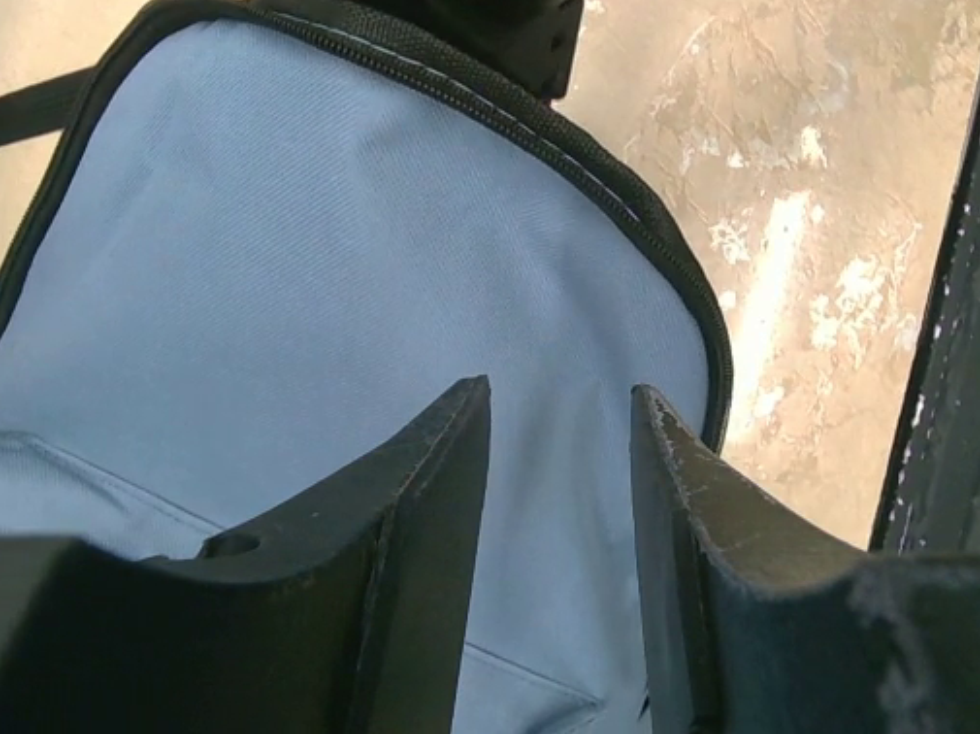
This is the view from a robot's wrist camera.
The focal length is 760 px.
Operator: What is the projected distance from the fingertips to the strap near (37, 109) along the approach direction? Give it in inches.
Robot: Approx. 10 in.
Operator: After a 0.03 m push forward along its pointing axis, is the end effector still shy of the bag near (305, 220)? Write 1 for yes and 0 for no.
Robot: 1
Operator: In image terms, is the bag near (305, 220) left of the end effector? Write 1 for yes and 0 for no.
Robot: 1
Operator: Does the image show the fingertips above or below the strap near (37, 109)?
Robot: The fingertips appear below the strap near (37, 109) in the image.
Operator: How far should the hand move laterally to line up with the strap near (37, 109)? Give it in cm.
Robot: About 29 cm left, I think.
